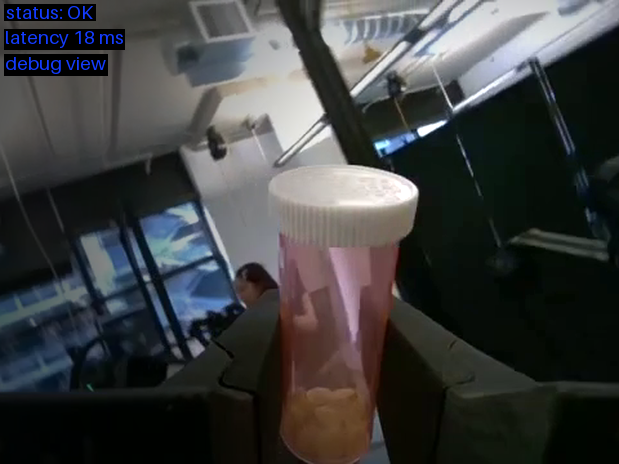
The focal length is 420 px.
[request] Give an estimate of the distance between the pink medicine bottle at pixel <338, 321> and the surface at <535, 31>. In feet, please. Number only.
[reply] 18.0
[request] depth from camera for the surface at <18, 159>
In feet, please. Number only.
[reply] 12.0
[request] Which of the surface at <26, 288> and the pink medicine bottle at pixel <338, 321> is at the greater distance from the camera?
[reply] surface at <26, 288>
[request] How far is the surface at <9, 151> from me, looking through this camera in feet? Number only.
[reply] 11.4
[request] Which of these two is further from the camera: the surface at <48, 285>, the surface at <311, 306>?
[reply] surface at <48, 285>
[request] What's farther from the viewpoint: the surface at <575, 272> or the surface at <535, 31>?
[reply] surface at <535, 31>
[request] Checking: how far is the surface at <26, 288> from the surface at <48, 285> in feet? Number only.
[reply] 0.6
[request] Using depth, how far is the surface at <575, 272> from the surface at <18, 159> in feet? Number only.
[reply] 14.3
